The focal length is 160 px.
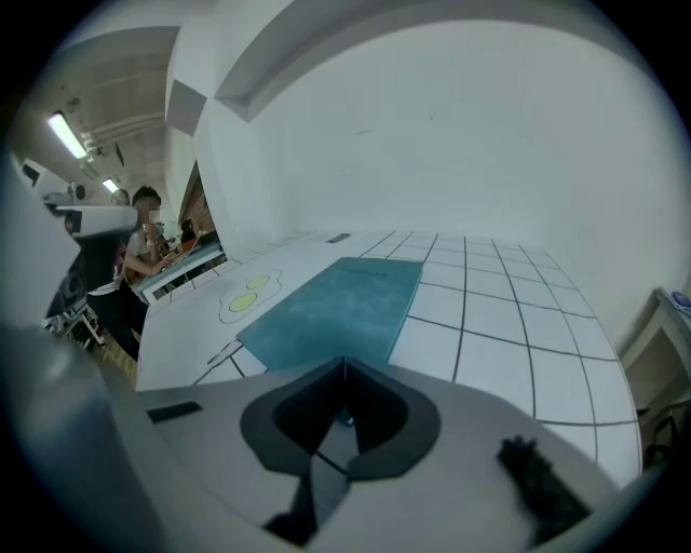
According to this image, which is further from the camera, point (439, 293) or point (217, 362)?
point (439, 293)

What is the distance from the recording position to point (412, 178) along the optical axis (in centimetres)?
35.8

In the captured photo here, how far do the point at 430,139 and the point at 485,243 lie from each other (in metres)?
0.269

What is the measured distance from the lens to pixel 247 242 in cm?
70.3

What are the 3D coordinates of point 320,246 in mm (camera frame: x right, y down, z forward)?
(-72, -78, 415)

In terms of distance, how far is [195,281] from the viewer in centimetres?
34.7

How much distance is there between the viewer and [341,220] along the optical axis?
540 mm

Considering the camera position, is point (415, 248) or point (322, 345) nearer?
point (322, 345)

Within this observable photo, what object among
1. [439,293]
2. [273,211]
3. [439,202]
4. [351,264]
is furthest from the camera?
[273,211]

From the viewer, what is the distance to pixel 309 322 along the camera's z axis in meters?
0.163

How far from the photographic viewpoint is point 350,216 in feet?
1.688

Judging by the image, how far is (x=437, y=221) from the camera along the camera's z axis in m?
0.377

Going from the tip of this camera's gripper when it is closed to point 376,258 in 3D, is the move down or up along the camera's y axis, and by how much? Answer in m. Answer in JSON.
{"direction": "up", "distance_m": 0.084}

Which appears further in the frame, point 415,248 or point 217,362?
point 415,248

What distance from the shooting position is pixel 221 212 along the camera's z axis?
0.658m

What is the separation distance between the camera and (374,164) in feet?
1.280

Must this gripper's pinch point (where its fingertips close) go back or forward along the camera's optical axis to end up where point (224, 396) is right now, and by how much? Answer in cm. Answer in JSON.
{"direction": "back", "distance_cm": 5.8}

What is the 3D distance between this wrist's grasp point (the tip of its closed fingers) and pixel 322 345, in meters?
0.034

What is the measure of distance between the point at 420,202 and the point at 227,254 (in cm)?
107.7

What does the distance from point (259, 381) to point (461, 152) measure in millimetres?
486

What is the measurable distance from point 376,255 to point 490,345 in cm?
24.0

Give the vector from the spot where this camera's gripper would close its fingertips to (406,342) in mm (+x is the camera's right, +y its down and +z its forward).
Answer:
(59, 6, 28)

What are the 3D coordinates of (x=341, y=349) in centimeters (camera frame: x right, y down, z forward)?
(-0.5, 6.1, 13.0)

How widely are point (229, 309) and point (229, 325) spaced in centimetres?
4.5

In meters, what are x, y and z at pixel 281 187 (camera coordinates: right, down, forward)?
(-0.285, -0.382, 0.619)

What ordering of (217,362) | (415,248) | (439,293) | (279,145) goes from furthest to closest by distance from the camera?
1. (279,145)
2. (415,248)
3. (439,293)
4. (217,362)

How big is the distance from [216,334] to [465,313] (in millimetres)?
297
